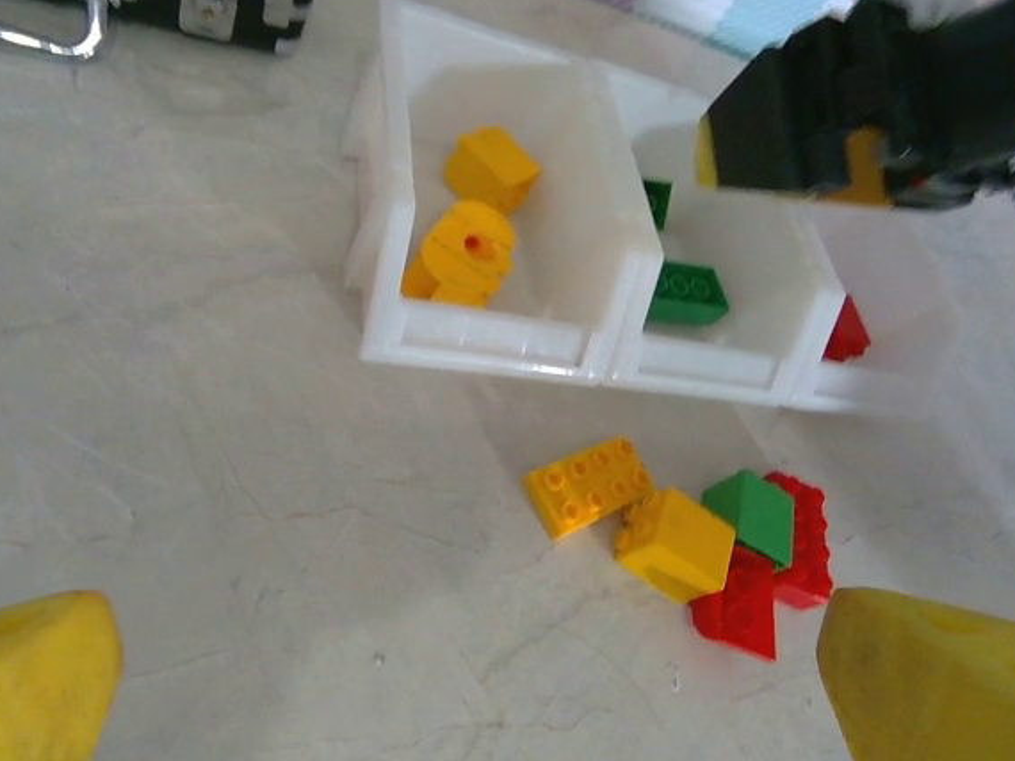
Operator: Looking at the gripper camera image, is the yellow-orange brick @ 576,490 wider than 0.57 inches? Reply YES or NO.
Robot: YES
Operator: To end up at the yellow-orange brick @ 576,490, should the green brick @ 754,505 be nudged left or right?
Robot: Left
